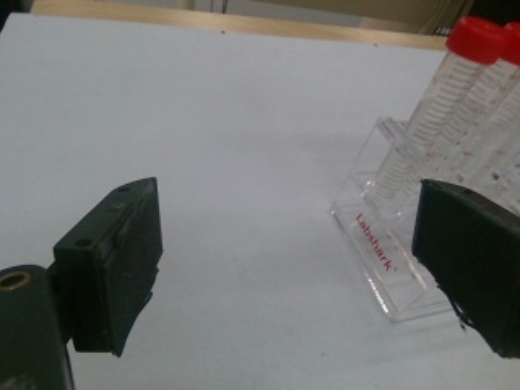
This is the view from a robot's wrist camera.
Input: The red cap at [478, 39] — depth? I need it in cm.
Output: 13.6 cm.
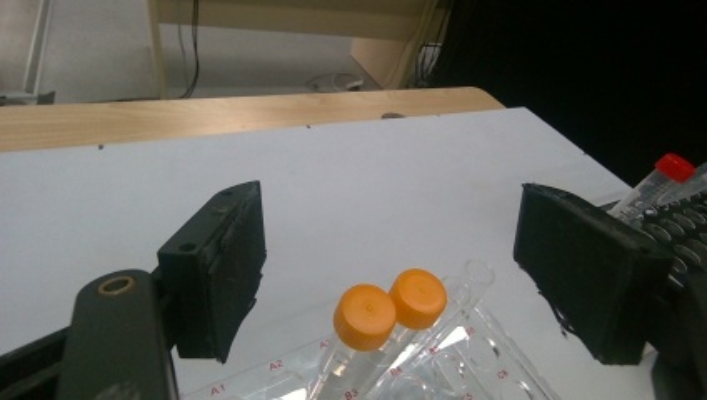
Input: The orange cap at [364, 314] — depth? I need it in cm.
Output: 12.4 cm.
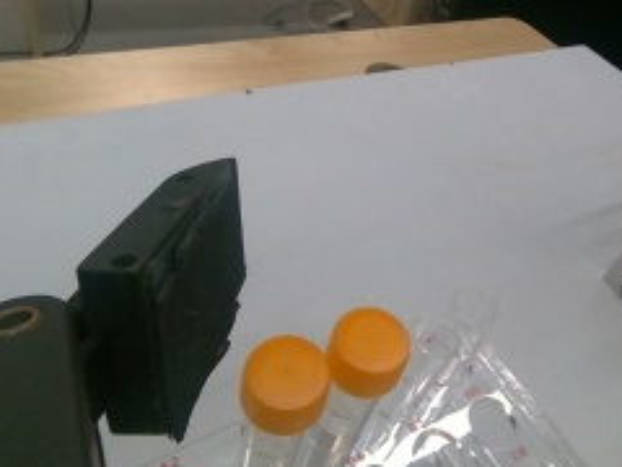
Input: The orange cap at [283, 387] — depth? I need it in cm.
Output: 12.9 cm.
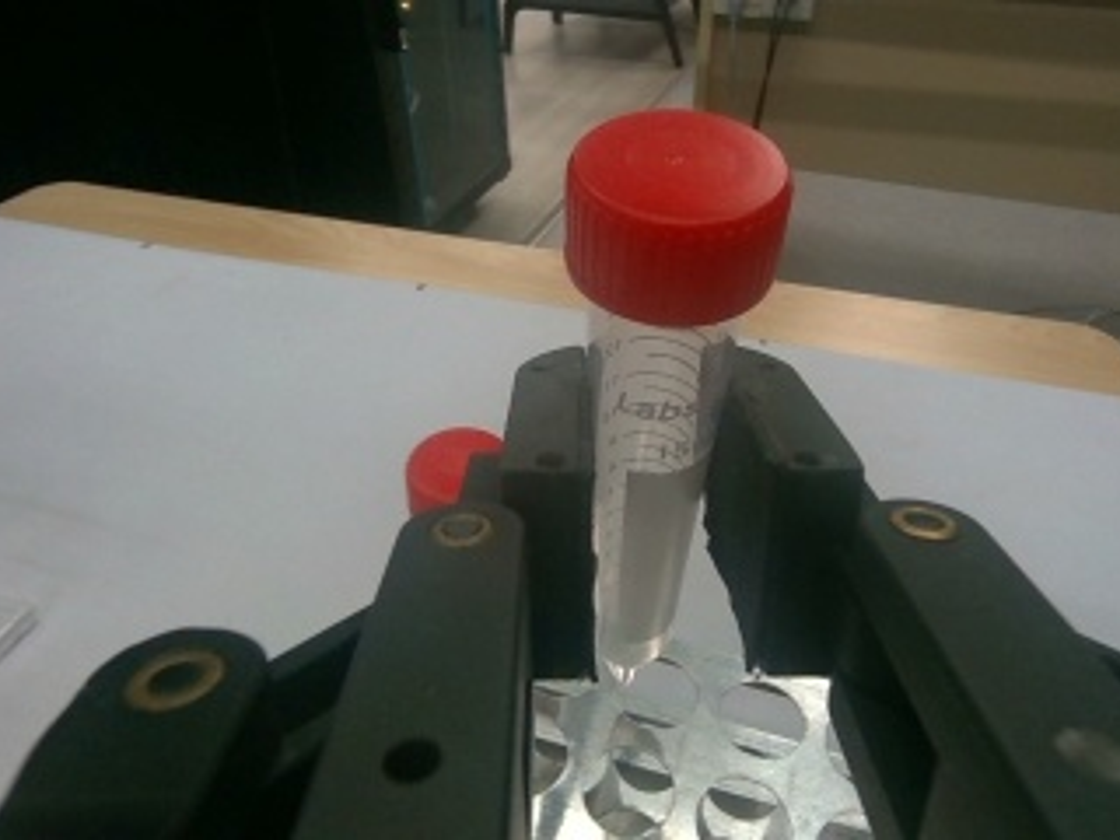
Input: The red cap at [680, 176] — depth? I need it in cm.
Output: 6.2 cm.
